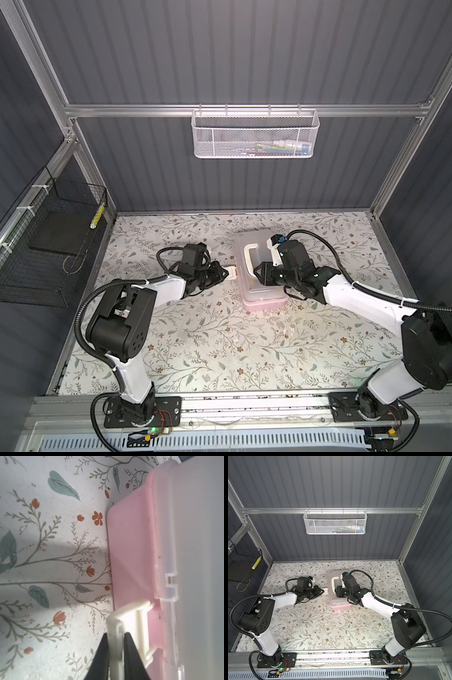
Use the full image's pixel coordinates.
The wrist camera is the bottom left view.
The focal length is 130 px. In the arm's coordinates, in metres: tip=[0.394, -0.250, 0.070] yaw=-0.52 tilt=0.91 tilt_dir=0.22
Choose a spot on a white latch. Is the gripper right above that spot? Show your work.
White latch: pixel (130, 621)
Spot straight below the gripper: (79, 623)
Offset right in the picture ≈ 0.005 m
Offset up in the picture ≈ 0.015 m
Picture right, in the arm's axes = (cos(yaw), sin(yaw)) = (cos(-0.52), sin(-0.52)) = (0.868, -0.497)
Picture up, in the arm's axes = (-sin(yaw), cos(yaw)) = (0.497, 0.868)
Move = offset right × picture right + offset up × picture up = 0.005 × (0.868, -0.497) + 0.015 × (0.497, 0.868) = (0.012, 0.011) m
Goal = tip + move = (0.394, -0.250) + (0.012, 0.011) = (0.406, -0.239) m
Distance to move = √(0.012² + 0.011²) = 0.016 m
Lined up (within 0.02 m)? 0.016 < 0.02, so yes
